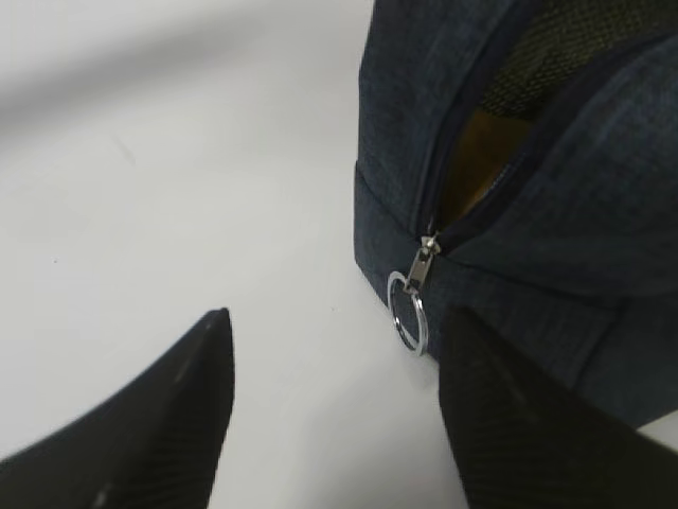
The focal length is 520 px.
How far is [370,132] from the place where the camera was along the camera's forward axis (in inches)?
6.26

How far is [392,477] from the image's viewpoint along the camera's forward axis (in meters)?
0.206

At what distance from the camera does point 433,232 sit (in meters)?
0.156

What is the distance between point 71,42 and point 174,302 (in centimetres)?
30.5

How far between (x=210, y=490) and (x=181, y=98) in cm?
33.5

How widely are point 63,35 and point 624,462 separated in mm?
518

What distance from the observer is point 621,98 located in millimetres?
97

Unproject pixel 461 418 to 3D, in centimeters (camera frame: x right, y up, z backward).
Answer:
(2.4, -3.6, -10.4)

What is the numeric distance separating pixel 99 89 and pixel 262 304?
24.5 centimetres

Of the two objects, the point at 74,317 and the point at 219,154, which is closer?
the point at 74,317

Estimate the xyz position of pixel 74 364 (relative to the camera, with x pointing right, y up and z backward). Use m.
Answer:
(-0.123, -0.059, -0.241)

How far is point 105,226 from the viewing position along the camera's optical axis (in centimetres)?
29.8

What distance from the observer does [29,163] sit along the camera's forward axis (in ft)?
1.103

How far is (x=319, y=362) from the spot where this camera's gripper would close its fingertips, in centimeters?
12.2

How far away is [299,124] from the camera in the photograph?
0.360 metres

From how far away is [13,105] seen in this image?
38.3 cm

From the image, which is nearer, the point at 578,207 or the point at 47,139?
the point at 578,207

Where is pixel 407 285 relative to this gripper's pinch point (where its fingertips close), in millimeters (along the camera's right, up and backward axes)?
(23, 8, -55)

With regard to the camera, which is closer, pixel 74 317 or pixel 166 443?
pixel 166 443

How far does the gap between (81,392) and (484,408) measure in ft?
0.663

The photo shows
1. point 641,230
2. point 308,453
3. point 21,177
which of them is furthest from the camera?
point 21,177

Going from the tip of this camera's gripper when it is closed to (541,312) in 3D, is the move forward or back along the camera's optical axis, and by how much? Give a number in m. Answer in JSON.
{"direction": "forward", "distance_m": 0.040}

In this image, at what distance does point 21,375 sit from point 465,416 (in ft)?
0.718

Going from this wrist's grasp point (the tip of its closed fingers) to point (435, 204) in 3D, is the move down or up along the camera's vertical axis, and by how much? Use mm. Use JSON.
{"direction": "up", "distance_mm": 34}

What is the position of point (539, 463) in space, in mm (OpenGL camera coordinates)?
(26, -30, -68)

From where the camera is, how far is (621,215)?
0.102 meters

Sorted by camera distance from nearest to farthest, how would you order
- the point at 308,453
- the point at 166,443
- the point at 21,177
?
the point at 166,443
the point at 308,453
the point at 21,177
